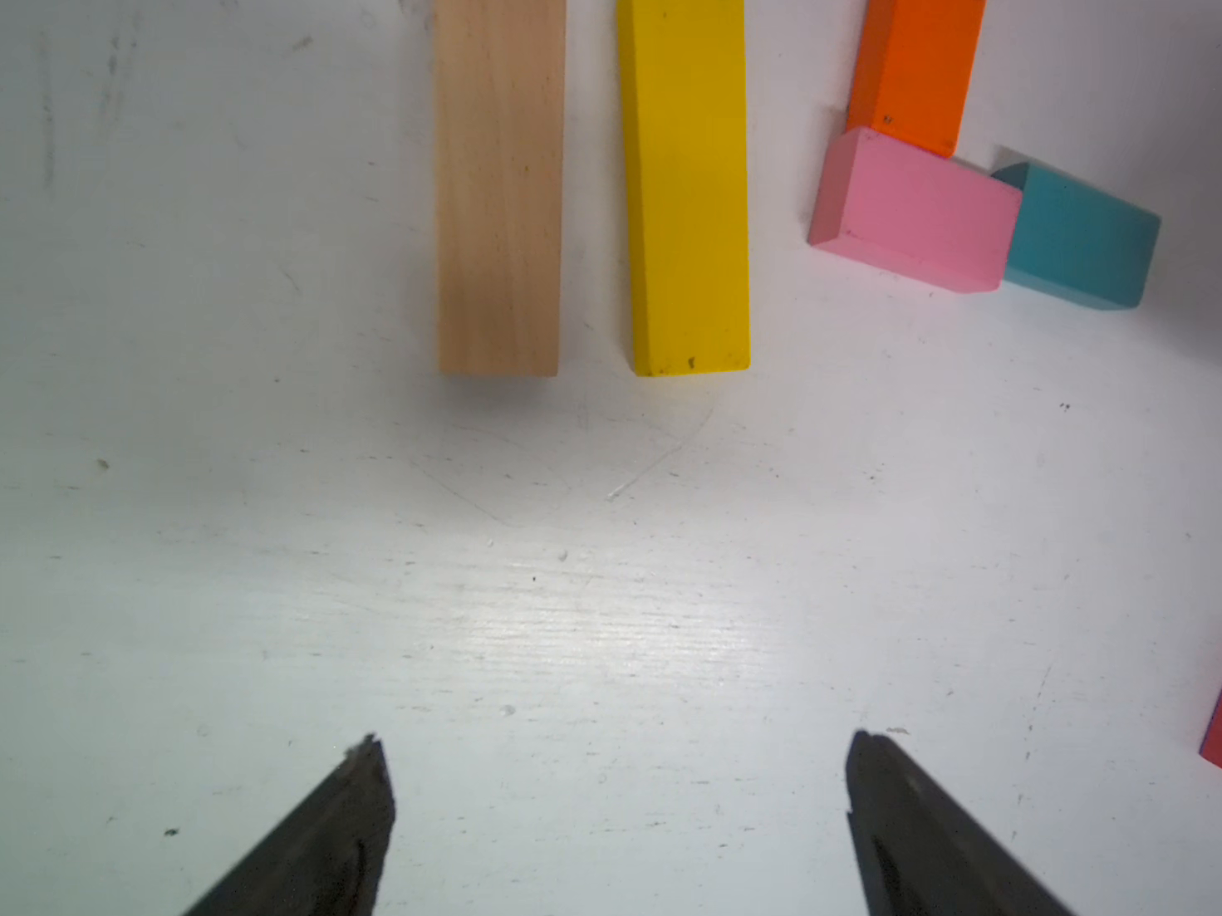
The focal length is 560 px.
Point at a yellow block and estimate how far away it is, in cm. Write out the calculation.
Pixel: (679, 12)
Edge pixels: (627, 171), (746, 168)
Size in pixels = √((746 - 627)² + (171 - 168)²) = 119 px
True size ≈ 3.1 cm
Distance = focal length · true size / size in pixels = 560 · 3.1 / 119 = 14.6 cm
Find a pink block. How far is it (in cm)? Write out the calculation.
Pixel: (917, 216)
Edge pixels: (821, 181), (1010, 242)
Size in pixels = √((1010 - 821)² + (242 - 181)²) = 199 px
True size ≈ 5.9 cm
Distance = focal length · true size / size in pixels = 560 · 5.9 / 199 = 16.6 cm
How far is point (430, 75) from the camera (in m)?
0.13
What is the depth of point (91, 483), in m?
0.13
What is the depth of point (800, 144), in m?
0.16
